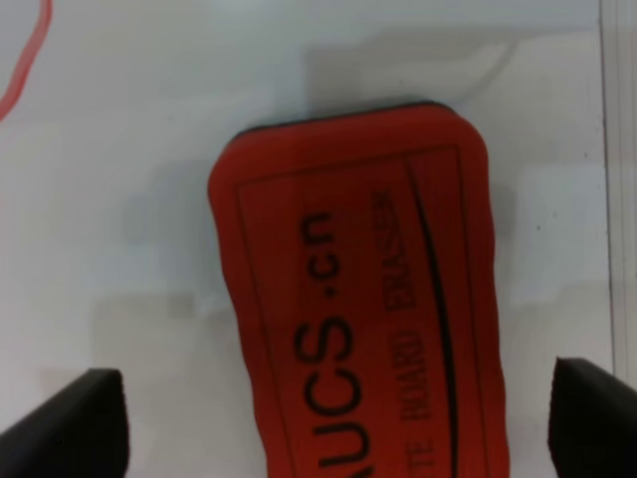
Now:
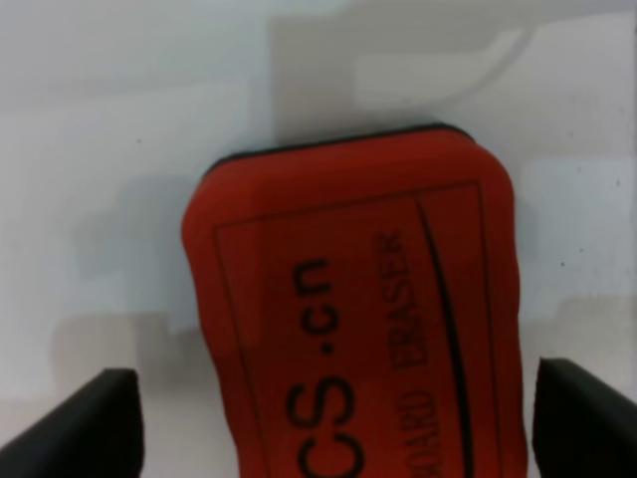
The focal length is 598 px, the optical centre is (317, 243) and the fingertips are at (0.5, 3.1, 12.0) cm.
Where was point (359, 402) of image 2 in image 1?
[356, 340]
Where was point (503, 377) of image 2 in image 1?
[479, 320]
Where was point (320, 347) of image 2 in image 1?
[324, 290]
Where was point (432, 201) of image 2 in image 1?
[418, 163]
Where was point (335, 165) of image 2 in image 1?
[339, 135]
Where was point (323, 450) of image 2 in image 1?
[326, 384]
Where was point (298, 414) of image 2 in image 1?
[304, 351]
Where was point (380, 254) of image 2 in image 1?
[375, 209]
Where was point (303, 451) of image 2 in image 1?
[308, 385]
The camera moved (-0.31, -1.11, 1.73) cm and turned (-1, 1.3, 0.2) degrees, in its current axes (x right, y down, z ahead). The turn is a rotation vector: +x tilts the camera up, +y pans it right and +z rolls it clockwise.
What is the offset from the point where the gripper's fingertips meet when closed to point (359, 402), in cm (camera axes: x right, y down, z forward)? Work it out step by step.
In image 1: (356, 340)
Lens distortion: small
Without the rotation = (356, 340) rotated by (1, -1.3, -0.2) degrees = (343, 329)
Shift in y = 329 - 402 = -73 px
Pixels from centre = 329 - 243 = 86 px
Depth = (focal length * move down - pixels from centre * move ahead) / shift = (598 * (-1.11) - 86 * 1.73) / (-73) = (-663.78 - 148.78) / (-73) = -812.56 / (-73) = 11.1 cm
Right of the camera = (x - centre x) * depth / focal length = (359 - 317) * 11.1 / 598 = 0.8 cm
Down from the camera = (y - centre y) * depth / focal length = (402 - 243) * 11.1 / 598 = 3.0 cm
From the fingertips = (right, down, depth) - fingertips = (0.8, 3.0, 11.1) - (0.5, 3.1, 12.0) = (0.3, -0.1, -0.9) cm
If I closed now, would that point be between the fingertips? yes
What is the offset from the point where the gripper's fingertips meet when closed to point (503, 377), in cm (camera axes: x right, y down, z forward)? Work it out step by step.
In image 1: (479, 320)
Lens distortion: small
Without the rotation = (479, 320) rotated by (1, -1.3, -0.2) degrees = (464, 308)
Shift in y = 308 - 377 = -69 px
Pixels from centre = 308 - 243 = 65 px
Depth = (focal length * move down - pixels from centre * move ahead) / shift = (598 * (-1.11) - 65 * 1.73) / (-69) = (-663.78 - 112.45) / (-69) = -776.23 / (-69) = 11.2 cm
Right of the camera = (x - centre x) * depth / focal length = (503 - 317) * 11.2 / 598 = 3.5 cm
Down from the camera = (y - centre y) * depth / focal length = (377 - 243) * 11.2 / 598 = 2.5 cm
From the fingertips = (right, down, depth) - fingertips = (3.5, 2.5, 11.2) - (0.5, 3.1, 12.0) = (3.0, -0.6, -0.8) cm
If I closed now, would that point be between the fingertips? maybe
